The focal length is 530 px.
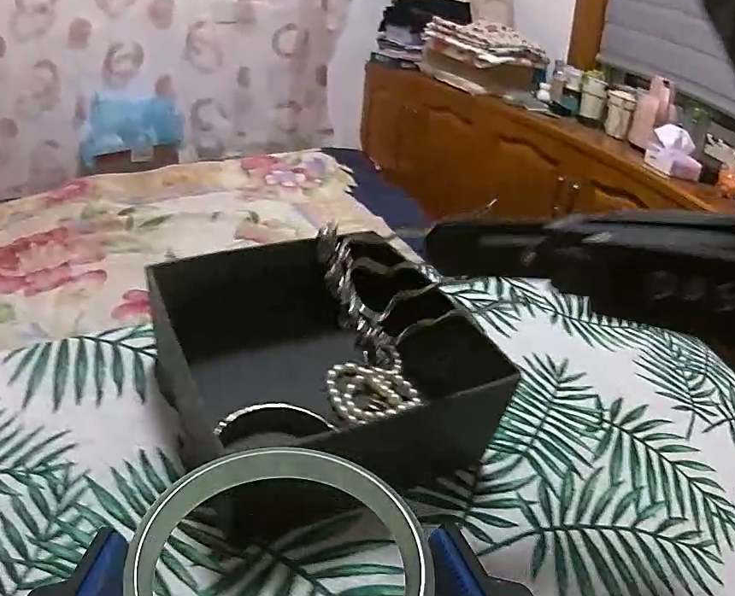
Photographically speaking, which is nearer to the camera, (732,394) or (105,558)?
(105,558)

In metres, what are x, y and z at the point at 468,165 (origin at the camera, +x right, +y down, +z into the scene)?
(0.355, -0.463, 1.762)

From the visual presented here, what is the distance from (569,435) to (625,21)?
189.6 centimetres

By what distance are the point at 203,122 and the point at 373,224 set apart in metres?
1.108

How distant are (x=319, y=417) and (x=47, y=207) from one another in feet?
3.787

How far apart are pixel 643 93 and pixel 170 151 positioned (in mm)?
1624

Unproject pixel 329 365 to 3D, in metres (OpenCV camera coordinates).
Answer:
(-0.020, 0.037, 0.283)

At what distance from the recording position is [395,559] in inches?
7.52

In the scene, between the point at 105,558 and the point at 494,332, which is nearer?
the point at 105,558

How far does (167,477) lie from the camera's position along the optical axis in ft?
0.672

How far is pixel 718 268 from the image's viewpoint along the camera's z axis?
8.4cm

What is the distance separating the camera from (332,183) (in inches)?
53.48

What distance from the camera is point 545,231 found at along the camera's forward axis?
0.142 m

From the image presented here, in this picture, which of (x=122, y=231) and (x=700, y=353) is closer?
(x=700, y=353)

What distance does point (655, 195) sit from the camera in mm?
1181

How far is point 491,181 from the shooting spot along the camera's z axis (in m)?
1.680

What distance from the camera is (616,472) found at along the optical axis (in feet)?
0.826
